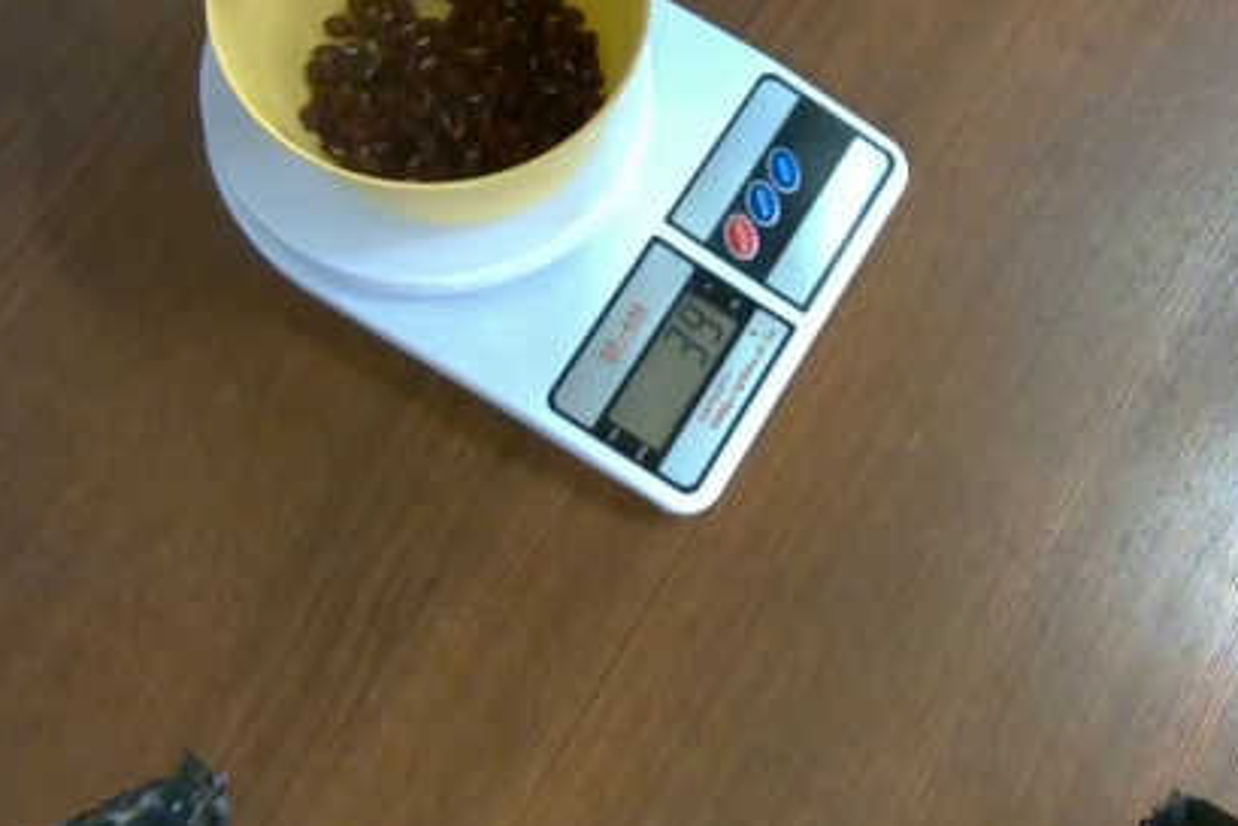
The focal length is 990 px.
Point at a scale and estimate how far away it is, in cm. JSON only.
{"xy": [619, 310], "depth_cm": 31.7}
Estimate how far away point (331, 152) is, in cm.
29.6
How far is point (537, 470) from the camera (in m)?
0.33
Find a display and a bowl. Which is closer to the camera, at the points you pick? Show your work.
Display: pixel (691, 343), depth ~ 32.1 cm
Bowl: pixel (289, 7), depth ~ 29.1 cm
Depths: 29.1 < 32.1
Closer to the camera: bowl
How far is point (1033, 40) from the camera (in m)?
0.38
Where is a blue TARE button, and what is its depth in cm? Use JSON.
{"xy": [788, 173], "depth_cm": 33.4}
